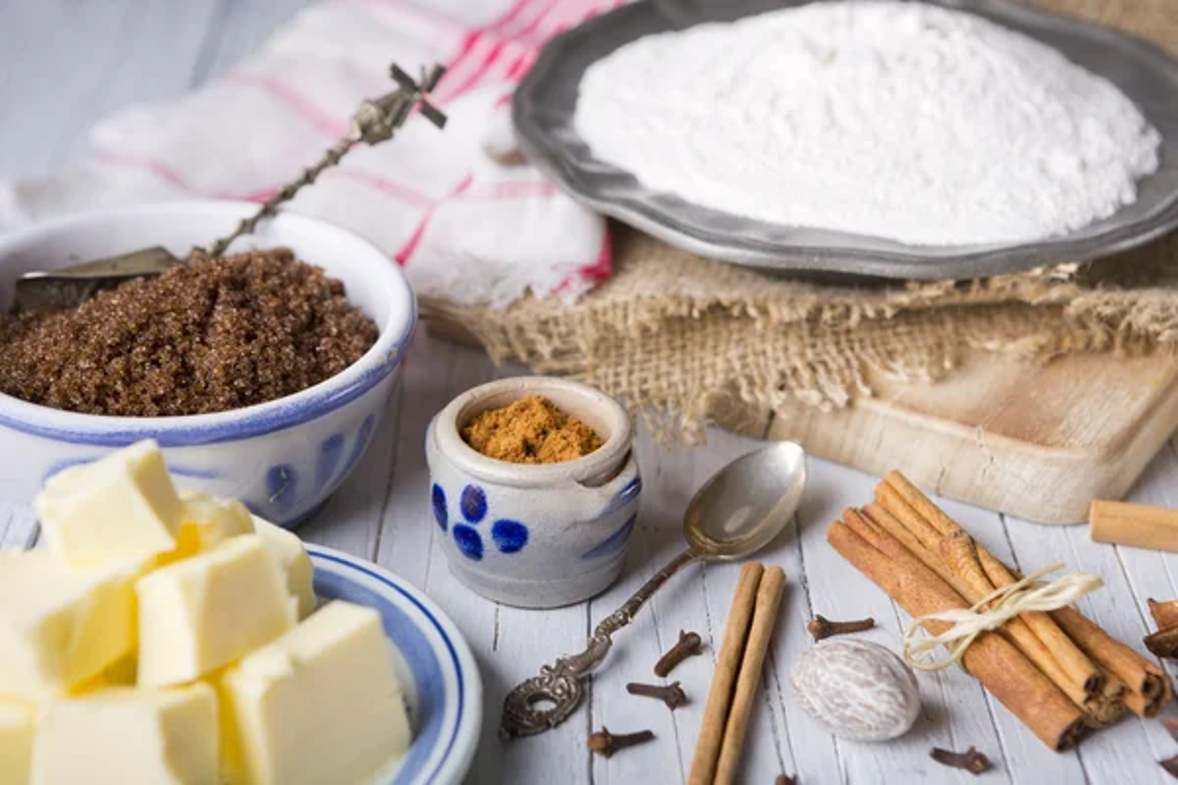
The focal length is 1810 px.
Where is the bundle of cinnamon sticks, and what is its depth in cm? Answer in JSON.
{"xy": [1012, 656], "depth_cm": 39.4}
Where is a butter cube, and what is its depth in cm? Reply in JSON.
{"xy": [211, 611], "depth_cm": 33.4}
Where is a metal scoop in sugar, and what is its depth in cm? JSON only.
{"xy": [156, 258], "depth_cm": 46.1}
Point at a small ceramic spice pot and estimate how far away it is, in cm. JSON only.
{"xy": [535, 501], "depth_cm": 39.8}
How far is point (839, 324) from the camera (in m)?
0.49
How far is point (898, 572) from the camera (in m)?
0.42
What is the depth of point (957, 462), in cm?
46.3
